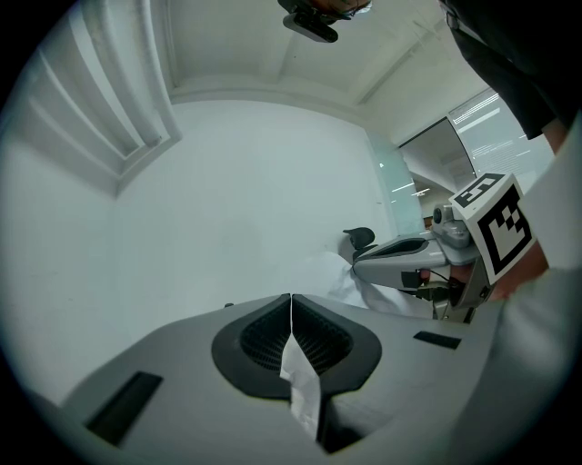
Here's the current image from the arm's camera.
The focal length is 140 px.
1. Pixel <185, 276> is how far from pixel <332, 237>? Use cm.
106.7
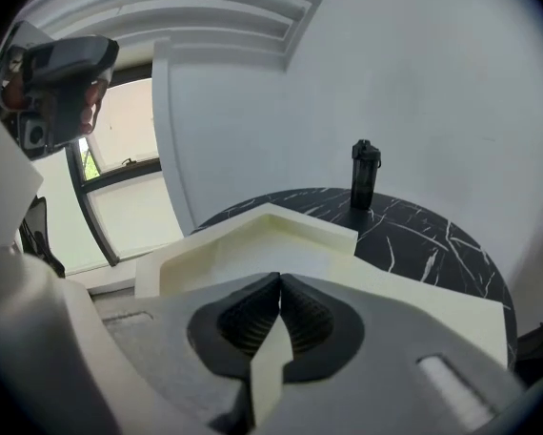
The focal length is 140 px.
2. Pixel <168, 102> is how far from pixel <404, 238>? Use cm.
137.0
